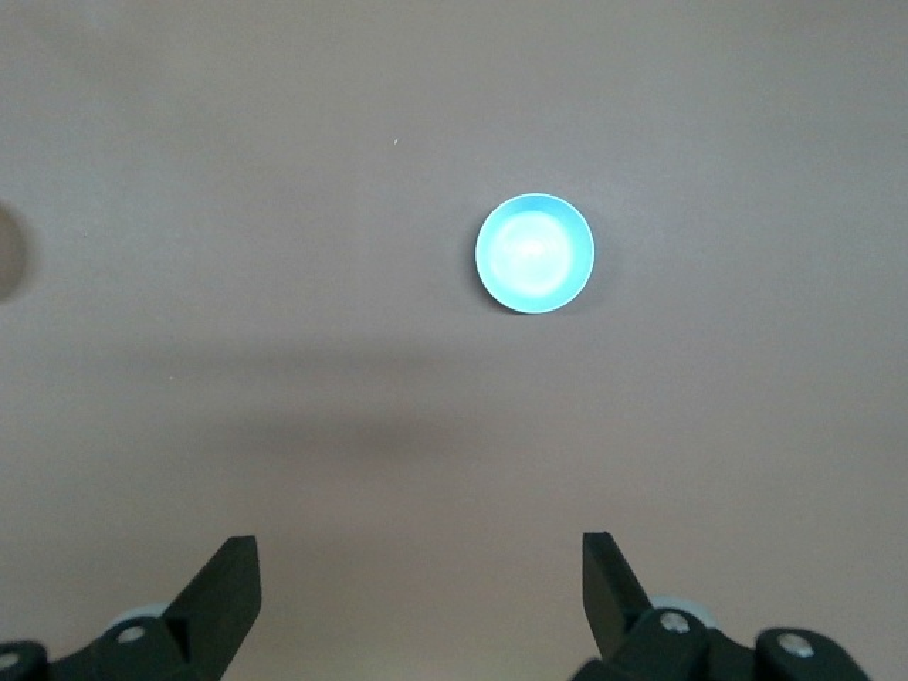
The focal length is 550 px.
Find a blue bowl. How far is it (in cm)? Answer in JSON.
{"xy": [534, 244], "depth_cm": 59.0}
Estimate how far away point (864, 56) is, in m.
0.559
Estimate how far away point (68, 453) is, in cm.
63.8
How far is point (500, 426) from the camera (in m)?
0.619
